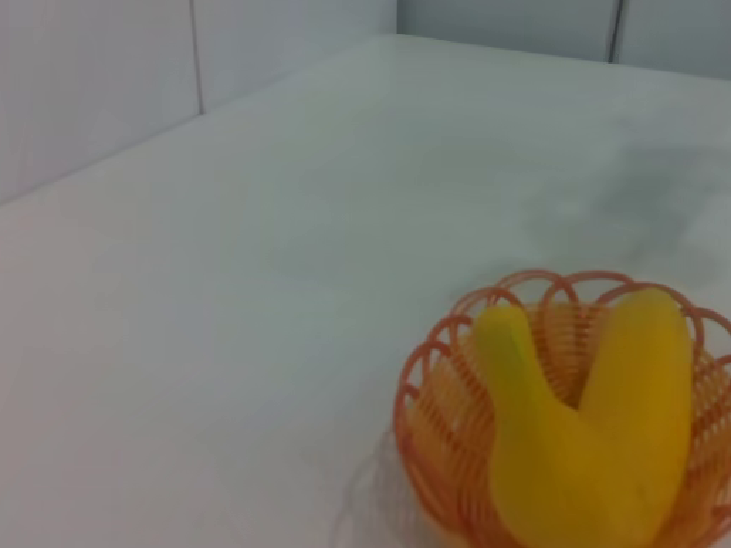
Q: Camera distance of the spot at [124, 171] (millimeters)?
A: 603 mm.
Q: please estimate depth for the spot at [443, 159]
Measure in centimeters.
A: 63.1 cm.
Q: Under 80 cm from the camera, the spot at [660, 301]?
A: Yes.
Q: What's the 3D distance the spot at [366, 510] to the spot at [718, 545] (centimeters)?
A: 12.7 cm.
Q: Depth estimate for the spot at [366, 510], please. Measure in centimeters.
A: 32.5 cm.
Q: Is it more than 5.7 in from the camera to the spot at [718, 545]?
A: Yes.
